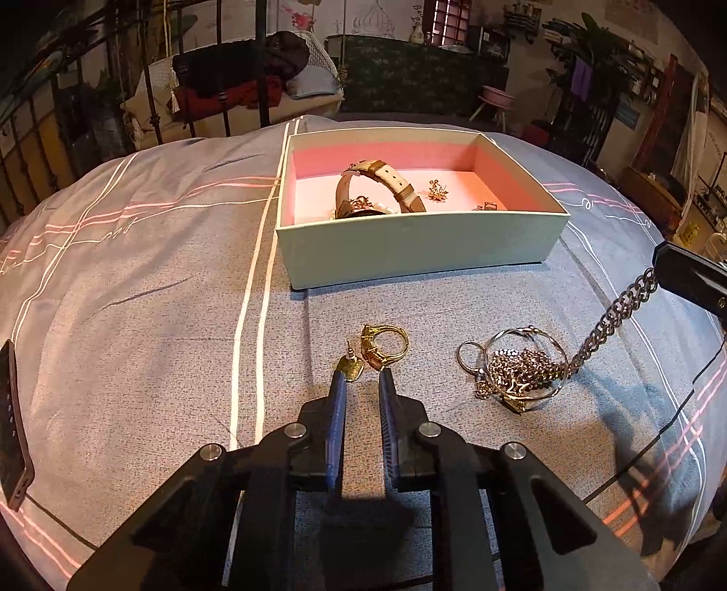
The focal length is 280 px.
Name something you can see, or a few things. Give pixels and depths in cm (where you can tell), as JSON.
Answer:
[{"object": "silver chain", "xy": [608, 320]}, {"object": "gold earring", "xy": [350, 366]}, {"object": "ring", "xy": [384, 343]}, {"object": "bedspread", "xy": [136, 318], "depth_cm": 14.4}]

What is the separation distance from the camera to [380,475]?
0.333 ft

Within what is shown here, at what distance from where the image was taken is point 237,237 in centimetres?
20.0

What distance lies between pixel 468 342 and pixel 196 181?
0.324m

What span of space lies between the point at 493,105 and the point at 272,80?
226.8 cm

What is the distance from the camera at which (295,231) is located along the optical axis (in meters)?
0.135

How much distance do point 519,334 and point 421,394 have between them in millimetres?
75

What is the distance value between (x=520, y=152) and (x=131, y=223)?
1.825 feet

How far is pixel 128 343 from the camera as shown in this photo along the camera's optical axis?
0.130m

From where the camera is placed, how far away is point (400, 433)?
3.03 inches

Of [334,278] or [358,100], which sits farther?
[358,100]

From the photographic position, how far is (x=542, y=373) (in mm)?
130

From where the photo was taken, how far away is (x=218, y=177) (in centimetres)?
26.2

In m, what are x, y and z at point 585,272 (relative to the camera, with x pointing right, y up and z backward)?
(0.202, 0.030, -0.194)

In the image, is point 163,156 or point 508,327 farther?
point 163,156

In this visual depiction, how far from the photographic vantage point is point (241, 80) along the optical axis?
94.3cm

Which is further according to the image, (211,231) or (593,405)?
(211,231)

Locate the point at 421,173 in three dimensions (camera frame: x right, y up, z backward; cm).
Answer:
(6.0, 13.7, -26.2)
